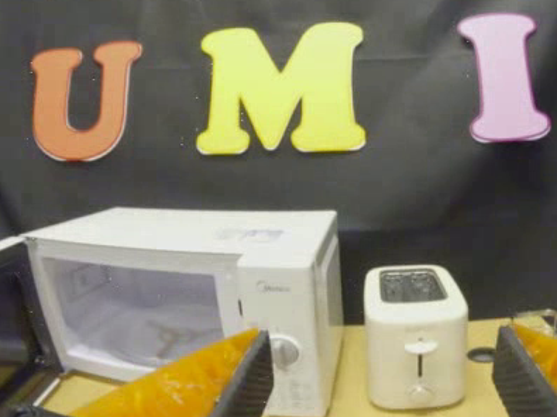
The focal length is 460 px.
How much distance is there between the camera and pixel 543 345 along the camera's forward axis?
0.397 feet

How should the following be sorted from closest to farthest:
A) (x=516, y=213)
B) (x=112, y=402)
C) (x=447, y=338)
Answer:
(x=112, y=402), (x=447, y=338), (x=516, y=213)

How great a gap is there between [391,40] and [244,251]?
62.5 cm

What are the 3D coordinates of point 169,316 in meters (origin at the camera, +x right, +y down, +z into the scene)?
(-0.203, 0.224, 0.794)

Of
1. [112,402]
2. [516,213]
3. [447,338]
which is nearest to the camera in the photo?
[112,402]

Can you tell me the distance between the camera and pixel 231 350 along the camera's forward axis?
14.3 centimetres

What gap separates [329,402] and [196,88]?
758 mm

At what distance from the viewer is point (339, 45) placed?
0.892m

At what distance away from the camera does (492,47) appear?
0.803 m

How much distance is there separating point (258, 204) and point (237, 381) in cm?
84.7

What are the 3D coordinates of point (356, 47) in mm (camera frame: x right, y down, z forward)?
(155, -383, 883)

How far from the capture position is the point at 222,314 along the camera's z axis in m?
0.538

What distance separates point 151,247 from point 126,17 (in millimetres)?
712

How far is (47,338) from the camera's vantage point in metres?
0.602

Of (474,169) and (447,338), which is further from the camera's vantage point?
(474,169)

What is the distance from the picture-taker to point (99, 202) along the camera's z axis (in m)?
1.014

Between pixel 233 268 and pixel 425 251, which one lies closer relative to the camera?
pixel 233 268

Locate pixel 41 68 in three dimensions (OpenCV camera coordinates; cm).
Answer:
(-59.9, -35.9, 95.3)

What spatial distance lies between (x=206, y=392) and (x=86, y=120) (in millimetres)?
1013

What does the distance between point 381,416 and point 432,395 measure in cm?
7.3

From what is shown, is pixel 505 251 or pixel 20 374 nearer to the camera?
pixel 20 374

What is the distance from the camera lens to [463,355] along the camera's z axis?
1.712ft

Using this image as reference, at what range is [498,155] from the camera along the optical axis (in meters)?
0.833
